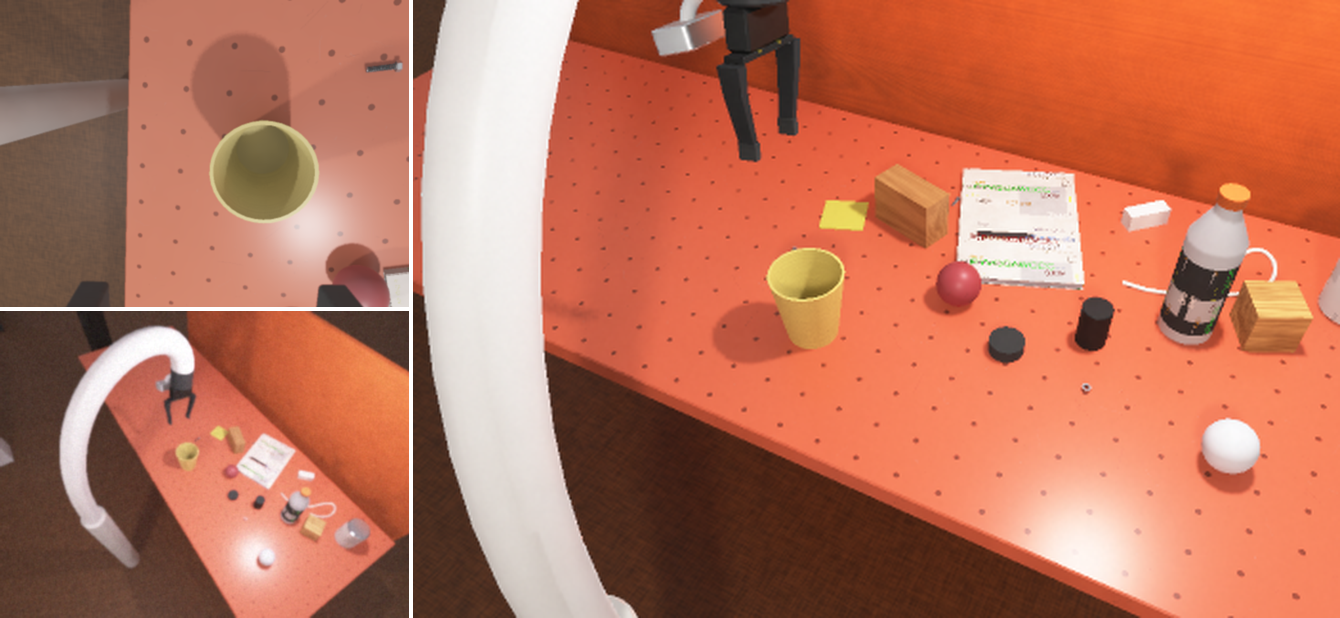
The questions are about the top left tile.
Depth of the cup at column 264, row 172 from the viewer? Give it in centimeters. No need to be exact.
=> 36 centimeters
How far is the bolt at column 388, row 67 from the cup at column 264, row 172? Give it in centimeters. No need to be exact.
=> 16 centimeters
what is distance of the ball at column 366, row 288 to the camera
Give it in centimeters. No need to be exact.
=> 33 centimeters
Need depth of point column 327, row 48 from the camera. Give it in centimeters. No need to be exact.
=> 33 centimeters
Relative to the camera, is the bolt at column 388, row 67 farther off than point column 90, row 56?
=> No
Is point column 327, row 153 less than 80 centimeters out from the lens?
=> Yes
